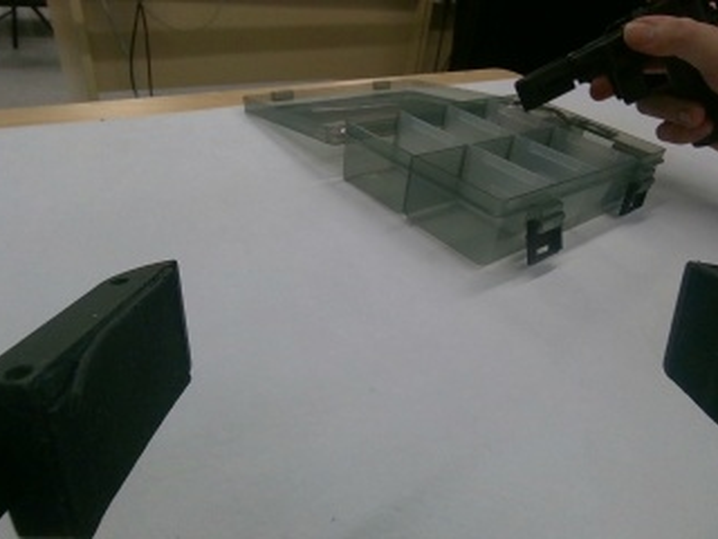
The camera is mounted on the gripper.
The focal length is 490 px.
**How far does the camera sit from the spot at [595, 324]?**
236 millimetres

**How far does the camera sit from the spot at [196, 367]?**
191 millimetres

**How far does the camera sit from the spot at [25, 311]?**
206 millimetres

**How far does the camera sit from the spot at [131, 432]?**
73 millimetres

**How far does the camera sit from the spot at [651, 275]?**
279 millimetres

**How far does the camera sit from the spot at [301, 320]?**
219 millimetres

